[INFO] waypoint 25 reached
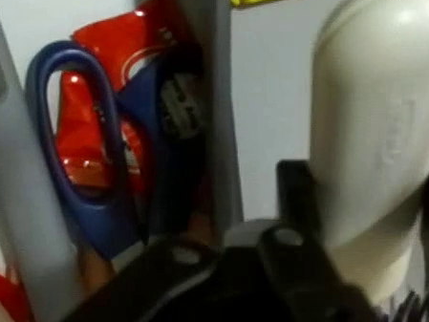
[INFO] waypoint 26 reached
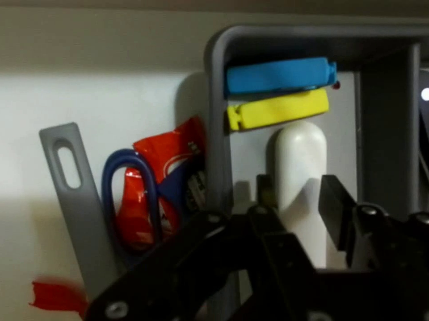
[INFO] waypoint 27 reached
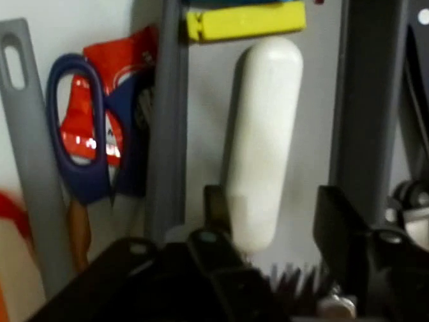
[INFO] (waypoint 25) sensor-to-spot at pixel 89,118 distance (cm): 26.0
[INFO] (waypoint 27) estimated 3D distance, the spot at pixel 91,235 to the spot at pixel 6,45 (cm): 10.9
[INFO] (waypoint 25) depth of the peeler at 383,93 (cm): 13.9
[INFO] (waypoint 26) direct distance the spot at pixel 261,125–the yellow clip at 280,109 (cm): 1.4
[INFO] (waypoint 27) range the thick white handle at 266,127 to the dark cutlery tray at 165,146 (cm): 5.7
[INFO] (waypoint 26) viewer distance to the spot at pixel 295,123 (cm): 18.6
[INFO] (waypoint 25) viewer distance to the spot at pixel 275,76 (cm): 27.4
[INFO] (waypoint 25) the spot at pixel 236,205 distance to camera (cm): 23.4
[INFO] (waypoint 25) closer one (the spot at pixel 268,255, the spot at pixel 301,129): spot at pixel 268,255
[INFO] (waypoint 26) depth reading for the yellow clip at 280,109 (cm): 18.1
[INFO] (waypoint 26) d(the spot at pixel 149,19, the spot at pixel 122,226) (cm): 11.9
